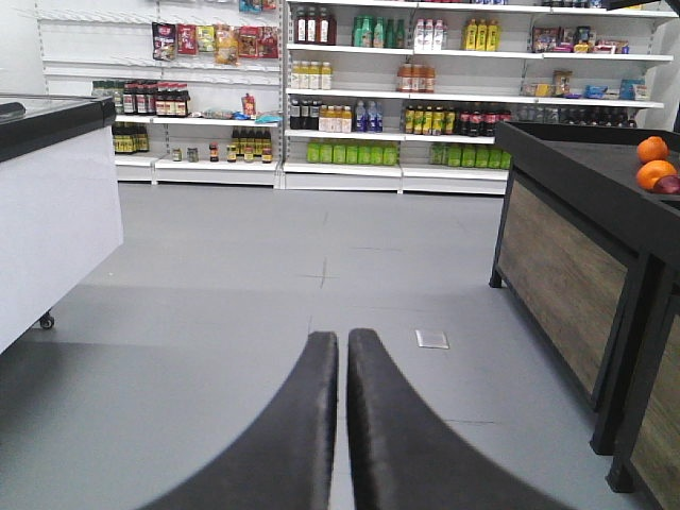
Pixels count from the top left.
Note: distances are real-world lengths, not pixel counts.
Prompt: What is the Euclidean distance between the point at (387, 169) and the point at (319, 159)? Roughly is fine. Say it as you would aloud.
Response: Fifty-three centimetres.

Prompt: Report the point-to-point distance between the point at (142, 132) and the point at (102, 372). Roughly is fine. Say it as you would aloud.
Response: Two hundred seventy-nine centimetres.

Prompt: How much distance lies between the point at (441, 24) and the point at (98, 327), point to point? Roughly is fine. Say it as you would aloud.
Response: Three hundred centimetres.

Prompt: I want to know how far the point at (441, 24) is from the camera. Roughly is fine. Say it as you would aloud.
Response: Three hundred seventy-two centimetres.

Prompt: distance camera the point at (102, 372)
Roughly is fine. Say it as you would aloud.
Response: One hundred seventy-three centimetres.

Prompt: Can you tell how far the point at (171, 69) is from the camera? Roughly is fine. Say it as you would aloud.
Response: Four hundred four centimetres.

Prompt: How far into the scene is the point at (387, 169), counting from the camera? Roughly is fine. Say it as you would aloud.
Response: Four hundred one centimetres.

